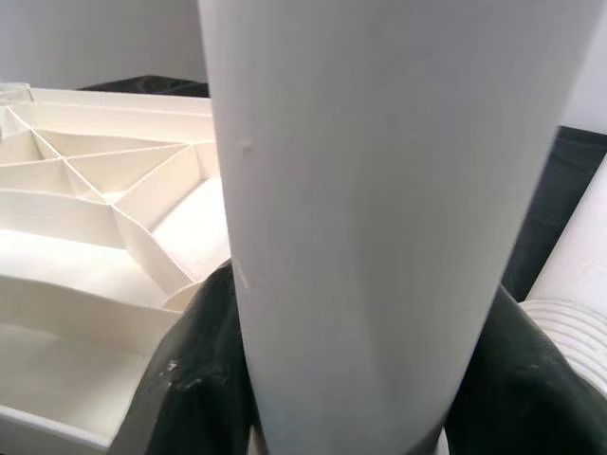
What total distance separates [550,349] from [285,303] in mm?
42

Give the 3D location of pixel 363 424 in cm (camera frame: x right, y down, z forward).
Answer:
(0.9, 3.0, 5.6)

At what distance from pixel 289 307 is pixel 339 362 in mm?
10

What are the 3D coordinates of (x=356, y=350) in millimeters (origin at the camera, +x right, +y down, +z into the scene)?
(7, 17, 52)

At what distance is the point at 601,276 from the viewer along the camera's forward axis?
0.21 metres

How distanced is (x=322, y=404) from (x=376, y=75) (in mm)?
45

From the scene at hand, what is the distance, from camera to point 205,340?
0.190 ft

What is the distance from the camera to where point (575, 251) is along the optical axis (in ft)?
0.78

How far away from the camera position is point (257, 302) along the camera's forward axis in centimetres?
5.4

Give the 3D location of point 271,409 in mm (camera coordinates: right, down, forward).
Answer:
(-5, 29, 60)

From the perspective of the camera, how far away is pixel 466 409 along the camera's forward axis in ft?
0.20

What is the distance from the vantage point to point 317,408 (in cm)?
5.6

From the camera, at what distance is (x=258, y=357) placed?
0.06 m

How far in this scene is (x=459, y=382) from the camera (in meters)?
0.06

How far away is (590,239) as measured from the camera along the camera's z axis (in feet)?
0.83

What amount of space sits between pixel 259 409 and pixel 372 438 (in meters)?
0.02
